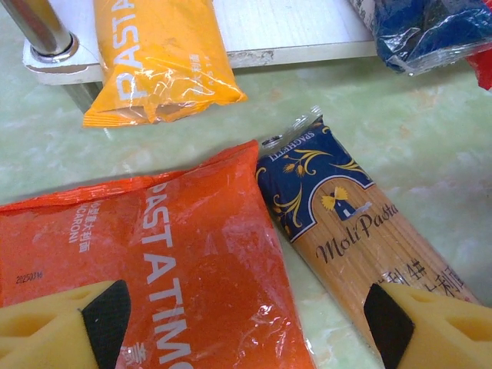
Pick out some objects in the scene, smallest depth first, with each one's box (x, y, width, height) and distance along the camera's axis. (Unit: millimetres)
1. spaghetti package: [0, 141, 314, 228]; 158 mm
2. spaghetti package: [84, 0, 163, 127]; 164 mm
3. dark blue plastic package: [374, 0, 118, 75]; 189 mm
4. spaghetti package: [257, 109, 220, 240]; 192 mm
5. white shelf rack: [23, 0, 353, 85]; 223 mm

